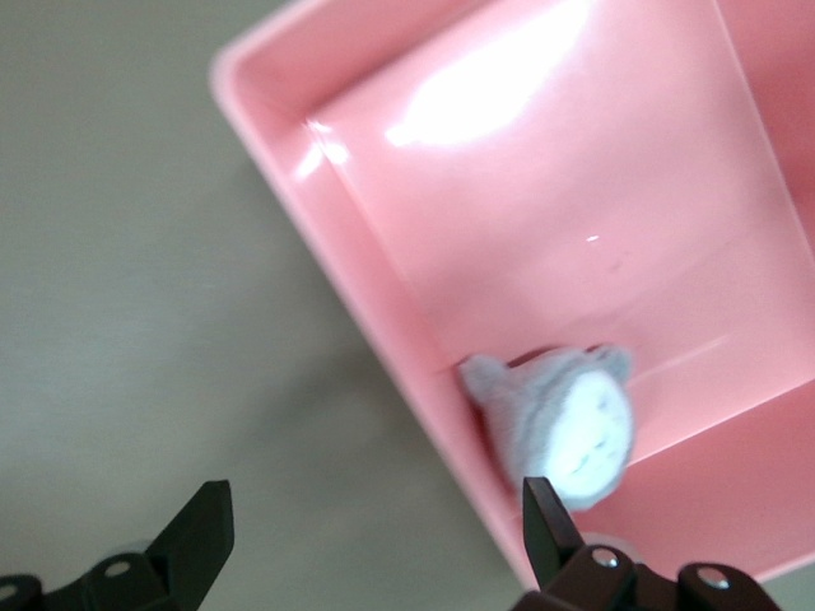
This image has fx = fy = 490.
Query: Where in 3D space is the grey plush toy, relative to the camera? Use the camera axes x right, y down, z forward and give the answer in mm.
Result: (79, 57, 263)
